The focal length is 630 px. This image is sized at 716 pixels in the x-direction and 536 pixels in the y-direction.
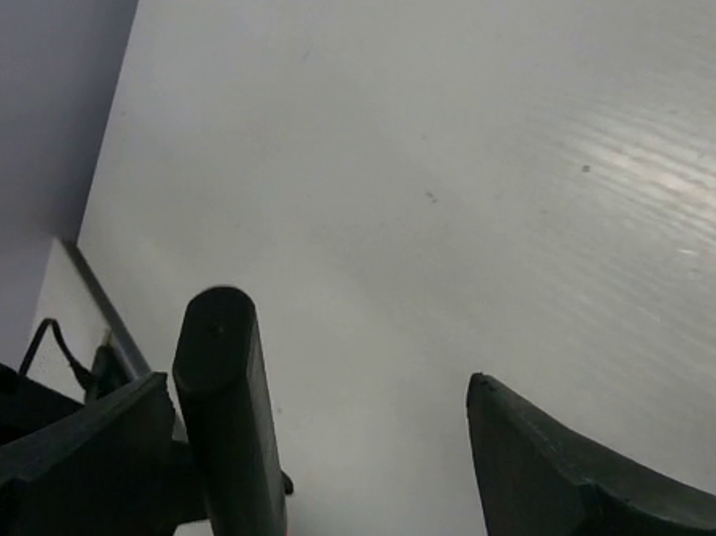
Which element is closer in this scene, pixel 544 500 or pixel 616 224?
pixel 544 500

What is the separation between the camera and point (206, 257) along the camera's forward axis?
1.470 ft

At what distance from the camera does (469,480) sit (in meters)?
0.263

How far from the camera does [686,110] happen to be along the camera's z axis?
216mm

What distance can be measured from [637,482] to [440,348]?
0.200m

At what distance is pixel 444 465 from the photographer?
0.900 feet

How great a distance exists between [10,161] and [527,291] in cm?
57.7

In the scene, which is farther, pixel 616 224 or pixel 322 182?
pixel 322 182

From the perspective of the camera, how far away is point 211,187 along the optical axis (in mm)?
453

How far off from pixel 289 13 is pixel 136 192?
23.5cm

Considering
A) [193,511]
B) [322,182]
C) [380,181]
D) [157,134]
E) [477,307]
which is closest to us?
[193,511]

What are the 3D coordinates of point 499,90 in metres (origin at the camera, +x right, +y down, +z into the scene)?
(0.061, -0.076, 0.275)

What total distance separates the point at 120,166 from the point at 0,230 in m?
0.179

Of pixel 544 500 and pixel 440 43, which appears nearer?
pixel 544 500

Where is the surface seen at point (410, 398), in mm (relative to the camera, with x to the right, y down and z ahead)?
(25, 61, 293)

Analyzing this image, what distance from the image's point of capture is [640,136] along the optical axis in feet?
0.745

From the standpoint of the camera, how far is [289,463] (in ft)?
1.169

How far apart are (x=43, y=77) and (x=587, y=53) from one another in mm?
550

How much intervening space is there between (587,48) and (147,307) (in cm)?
39.5

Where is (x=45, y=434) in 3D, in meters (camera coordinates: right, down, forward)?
(-0.051, 0.027, 0.099)

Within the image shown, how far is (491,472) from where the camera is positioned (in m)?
0.123

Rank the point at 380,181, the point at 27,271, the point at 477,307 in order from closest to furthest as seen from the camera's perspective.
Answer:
the point at 477,307 → the point at 380,181 → the point at 27,271

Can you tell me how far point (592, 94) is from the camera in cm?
24.3
